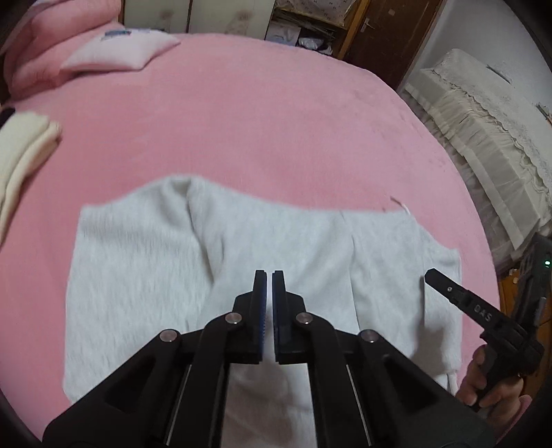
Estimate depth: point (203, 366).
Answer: 5.4 cm
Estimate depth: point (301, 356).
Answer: 6.8 cm
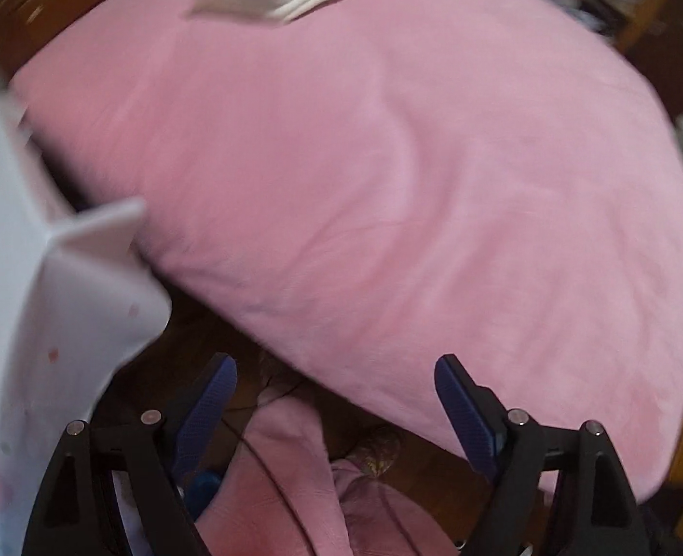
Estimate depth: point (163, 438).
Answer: 6.7 cm
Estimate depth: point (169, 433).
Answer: 6.9 cm
